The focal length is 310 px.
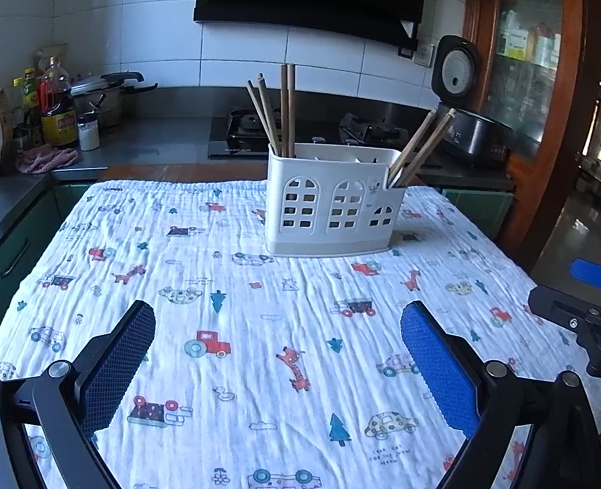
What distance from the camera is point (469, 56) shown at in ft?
3.260

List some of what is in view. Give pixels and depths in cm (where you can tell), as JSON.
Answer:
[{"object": "tall brown wooden glass-fronted cabinet", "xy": [529, 45]}, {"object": "dark steel counter", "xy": [156, 144], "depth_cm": 77.4}]

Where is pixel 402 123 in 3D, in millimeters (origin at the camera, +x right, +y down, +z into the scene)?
(477, -540, 1274)

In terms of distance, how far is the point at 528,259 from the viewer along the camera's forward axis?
109.2 cm

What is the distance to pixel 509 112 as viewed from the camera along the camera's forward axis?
1027mm

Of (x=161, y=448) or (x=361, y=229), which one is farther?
(x=361, y=229)

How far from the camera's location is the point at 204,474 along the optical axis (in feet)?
0.595

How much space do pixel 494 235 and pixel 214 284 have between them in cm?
113.9

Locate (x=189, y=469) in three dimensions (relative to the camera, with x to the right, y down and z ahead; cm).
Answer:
(-8.2, 17.9, 18.1)

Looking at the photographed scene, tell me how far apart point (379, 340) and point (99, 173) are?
71.4cm

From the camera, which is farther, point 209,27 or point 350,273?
point 209,27

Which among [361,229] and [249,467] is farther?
[361,229]

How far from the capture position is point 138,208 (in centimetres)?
47.6

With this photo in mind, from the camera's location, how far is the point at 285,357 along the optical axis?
0.291 m

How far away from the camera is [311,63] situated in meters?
1.067

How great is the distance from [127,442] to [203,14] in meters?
1.163

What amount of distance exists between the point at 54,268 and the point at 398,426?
45.0cm

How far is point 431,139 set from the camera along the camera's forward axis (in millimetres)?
334
